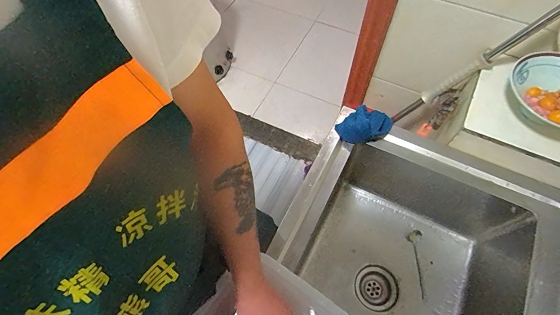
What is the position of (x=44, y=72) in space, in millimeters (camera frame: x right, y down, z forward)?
(-135, -49, 176)

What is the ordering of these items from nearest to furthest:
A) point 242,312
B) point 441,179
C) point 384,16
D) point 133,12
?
1. point 133,12
2. point 242,312
3. point 441,179
4. point 384,16

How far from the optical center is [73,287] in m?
0.23

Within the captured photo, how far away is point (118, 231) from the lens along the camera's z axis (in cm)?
25.3

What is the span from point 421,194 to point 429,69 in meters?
0.38

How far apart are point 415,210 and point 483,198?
202 millimetres

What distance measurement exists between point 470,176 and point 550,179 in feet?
0.52

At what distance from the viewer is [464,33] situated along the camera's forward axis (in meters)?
0.78

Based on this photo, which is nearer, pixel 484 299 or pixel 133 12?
pixel 133 12

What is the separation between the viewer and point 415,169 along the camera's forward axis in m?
0.74

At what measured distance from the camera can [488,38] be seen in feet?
2.44

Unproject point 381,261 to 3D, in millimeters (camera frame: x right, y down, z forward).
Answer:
(281, 288, 849)

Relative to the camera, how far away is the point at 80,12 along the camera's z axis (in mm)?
180

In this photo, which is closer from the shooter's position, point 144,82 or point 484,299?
point 144,82

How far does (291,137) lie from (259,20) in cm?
97.4

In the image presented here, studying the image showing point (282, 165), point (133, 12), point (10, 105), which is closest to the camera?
point (10, 105)

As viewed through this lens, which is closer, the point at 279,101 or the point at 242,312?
the point at 242,312

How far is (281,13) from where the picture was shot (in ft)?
6.93

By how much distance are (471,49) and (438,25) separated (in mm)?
105

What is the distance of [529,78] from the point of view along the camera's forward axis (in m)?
0.69

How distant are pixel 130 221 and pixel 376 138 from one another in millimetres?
611

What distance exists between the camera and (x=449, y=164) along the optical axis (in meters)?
0.71

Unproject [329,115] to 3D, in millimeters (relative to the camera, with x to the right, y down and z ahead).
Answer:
(267, -228, 1659)
